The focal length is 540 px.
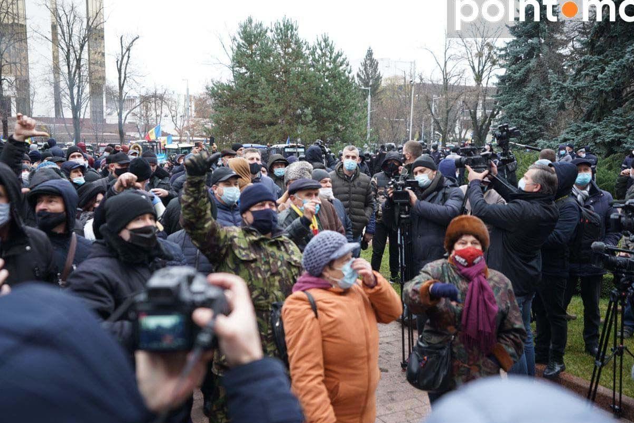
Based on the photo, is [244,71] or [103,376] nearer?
[103,376]

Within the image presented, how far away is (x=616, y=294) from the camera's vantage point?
4959 millimetres

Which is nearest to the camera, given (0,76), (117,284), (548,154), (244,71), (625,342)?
(117,284)

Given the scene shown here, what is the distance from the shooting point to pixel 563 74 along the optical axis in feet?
87.5

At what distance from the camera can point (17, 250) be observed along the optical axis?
10.6 ft

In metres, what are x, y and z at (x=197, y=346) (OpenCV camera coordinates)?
(-0.25, 0.28, 1.12)

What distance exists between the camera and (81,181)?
777cm

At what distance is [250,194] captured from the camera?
4.17m

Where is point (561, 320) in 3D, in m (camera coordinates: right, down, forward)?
(2.75, 1.22, 6.09)

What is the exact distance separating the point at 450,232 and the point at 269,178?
4.58 meters

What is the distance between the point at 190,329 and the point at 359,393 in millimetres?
2356

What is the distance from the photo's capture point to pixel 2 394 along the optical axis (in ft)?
3.08

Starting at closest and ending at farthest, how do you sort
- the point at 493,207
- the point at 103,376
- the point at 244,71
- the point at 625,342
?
1. the point at 103,376
2. the point at 493,207
3. the point at 625,342
4. the point at 244,71

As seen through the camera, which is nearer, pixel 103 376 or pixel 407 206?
pixel 103 376

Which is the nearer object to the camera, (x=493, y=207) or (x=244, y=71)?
(x=493, y=207)

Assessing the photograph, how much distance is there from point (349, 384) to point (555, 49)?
99.2 ft

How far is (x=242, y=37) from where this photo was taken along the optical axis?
31.1m

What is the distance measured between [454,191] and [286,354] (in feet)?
11.2

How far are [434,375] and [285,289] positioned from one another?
1214mm

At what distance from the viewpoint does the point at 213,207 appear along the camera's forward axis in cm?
505

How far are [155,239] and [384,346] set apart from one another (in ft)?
14.5

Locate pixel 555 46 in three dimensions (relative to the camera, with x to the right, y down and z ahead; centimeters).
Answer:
(1285, -892, 2912)

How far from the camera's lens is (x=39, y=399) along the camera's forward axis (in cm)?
95
